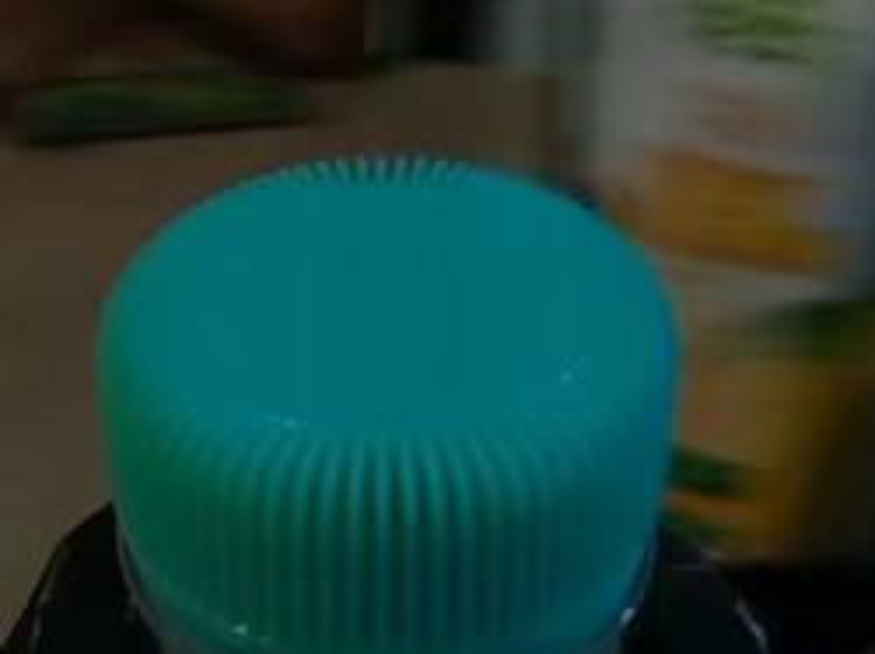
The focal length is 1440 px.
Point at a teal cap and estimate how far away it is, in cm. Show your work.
Position in the image: (386, 375)
Endpoints: (106, 444), (670, 444)
Apparent size = 670 - 106 = 564 px
Real size: about 2.7 cm
Depth = focal length * real size / apparent size = 1440 * 2.7 / 564 = 6.9 cm
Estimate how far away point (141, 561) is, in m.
0.073
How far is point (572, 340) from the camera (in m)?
0.068
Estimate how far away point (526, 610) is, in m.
0.066
